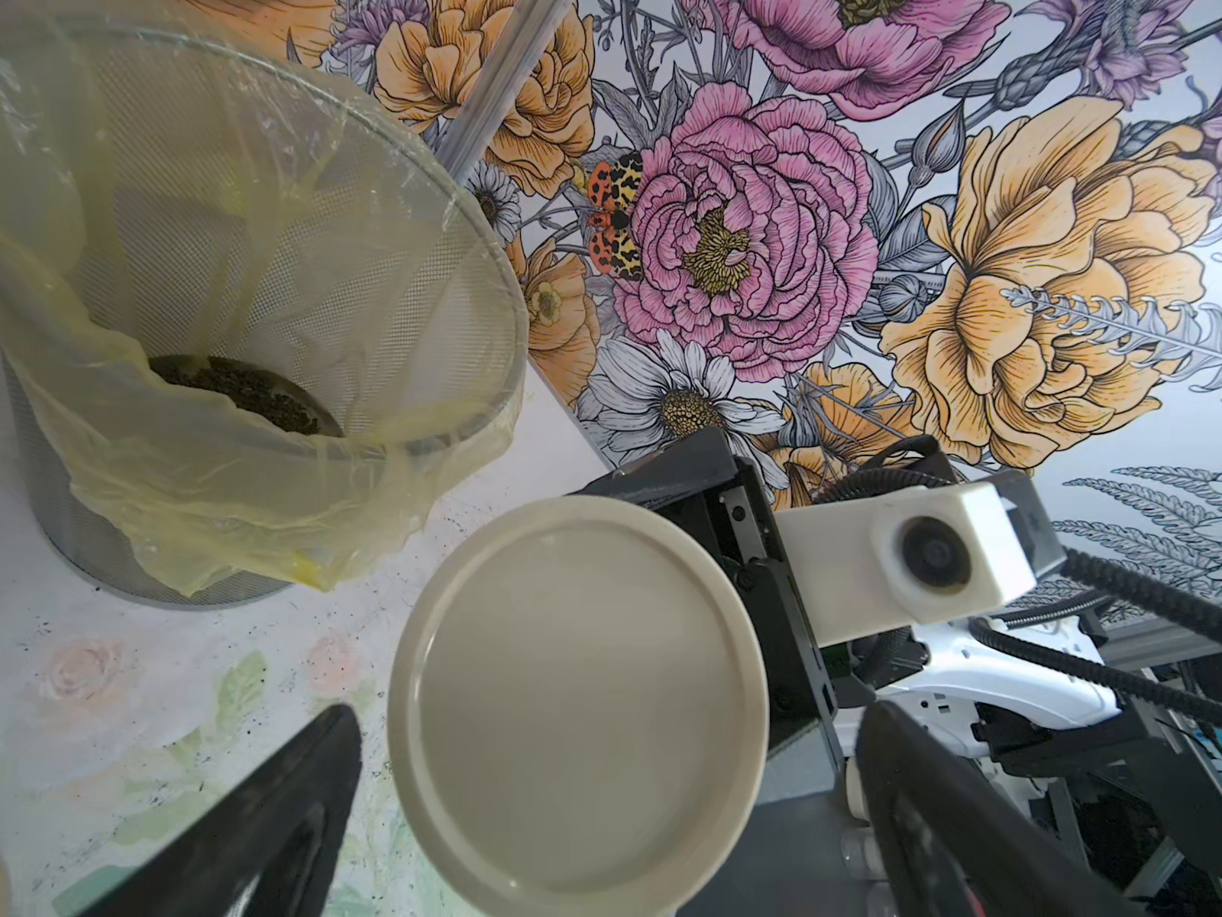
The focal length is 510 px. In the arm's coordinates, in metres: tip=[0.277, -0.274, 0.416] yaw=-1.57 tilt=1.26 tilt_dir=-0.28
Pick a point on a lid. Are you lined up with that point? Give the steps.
Lid: at (573, 698)
Going straight down, the gripper lands at: (562, 750)
Error right in the picture ≈ 0.000 m
Error up in the picture ≈ 0.008 m
Picture right, in the arm's axes = (cos(yaw), sin(yaw)) = (cos(-1.57), sin(-1.57)) = (0.001, -1.000)
Picture up, in the arm's axes = (-sin(yaw), cos(yaw)) = (1.000, 0.001)
Move = error right × picture right + error up × picture up = 0.000 × (0.001, -1.000) + 0.008 × (1.000, 0.001) = (0.008, 0.000) m
Goal = tip + move = (0.277, -0.274) + (0.008, 0.000) = (0.285, -0.274) m
Length of the move = √(0.008² + 0.000²) = 0.008 m
Lined up (within 0.02 m)? 0.008 < 0.02, so yes
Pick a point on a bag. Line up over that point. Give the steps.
Bag: at (217, 509)
Going straight down, the gripper lands at: (562, 750)
Error right in the picture ≈ -0.076 m
Error up in the picture ≈ 0.087 m
Picture right, in the arm's axes = (cos(yaw), sin(yaw)) = (cos(-1.57), sin(-1.57)) = (0.001, -1.000)
Picture up, in the arm's axes = (-sin(yaw), cos(yaw)) = (1.000, 0.001)
Move = error right × picture right + error up × picture up = -0.076 × (0.001, -1.000) + 0.087 × (1.000, 0.001) = (0.087, 0.076) m
Goal = tip + move = (0.277, -0.274) + (0.087, 0.076) = (0.364, -0.198) m
Length of the move = √(0.087² + 0.076²) = 0.116 m
Lined up before moving (within 0.02 m)? 0.116 ≥ 0.02, so no
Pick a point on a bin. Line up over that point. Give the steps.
Bin: at (511, 318)
Going straight down, the gripper lands at: (562, 750)
Error right in the picture ≈ 0.022 m, ignoring height (the point only appears left of the landing spot because of the viewpoint)
Error up in the picture ≈ 0.270 m
Picture right, in the arm's axes = (cos(yaw), sin(yaw)) = (cos(-1.57), sin(-1.57)) = (0.001, -1.000)
Picture up, in the arm's axes = (-sin(yaw), cos(yaw)) = (1.000, 0.001)
Move = error right × picture right + error up × picture up = 0.022 × (0.001, -1.000) + 0.270 × (1.000, 0.001) = (0.270, -0.022) m
Goal = tip + move = (0.277, -0.274) + (0.270, -0.022) = (0.547, -0.296) m
Length of the move = √(0.270² + (-0.022)²) = 0.271 m
Lined up before moving (within 0.02 m)? 0.271 ≥ 0.02, so no
